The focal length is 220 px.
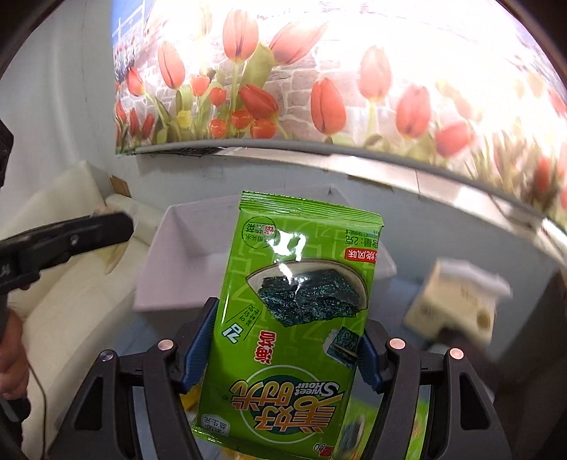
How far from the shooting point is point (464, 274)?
186 millimetres

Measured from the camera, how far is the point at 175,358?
6.9cm

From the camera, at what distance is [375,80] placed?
0.781 feet

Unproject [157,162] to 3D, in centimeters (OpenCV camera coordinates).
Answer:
(-42.9, -28.8, 64.2)

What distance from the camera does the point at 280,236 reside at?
0.340 feet

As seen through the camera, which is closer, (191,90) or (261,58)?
(261,58)

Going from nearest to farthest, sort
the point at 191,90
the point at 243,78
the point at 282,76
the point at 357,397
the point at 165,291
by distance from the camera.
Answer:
the point at 357,397
the point at 165,291
the point at 282,76
the point at 243,78
the point at 191,90

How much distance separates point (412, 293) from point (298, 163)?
1.089 feet

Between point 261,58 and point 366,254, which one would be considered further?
point 261,58

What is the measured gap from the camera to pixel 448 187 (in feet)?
1.15

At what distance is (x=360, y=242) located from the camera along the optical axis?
0.314ft

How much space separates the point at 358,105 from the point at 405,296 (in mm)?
325

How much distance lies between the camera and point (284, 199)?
116 mm

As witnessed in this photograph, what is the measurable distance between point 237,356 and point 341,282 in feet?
0.19

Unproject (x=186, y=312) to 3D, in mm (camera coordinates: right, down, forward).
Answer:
(-90, 67, 193)

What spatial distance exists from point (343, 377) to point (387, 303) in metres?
0.28

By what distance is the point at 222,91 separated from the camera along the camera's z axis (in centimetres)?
34.5
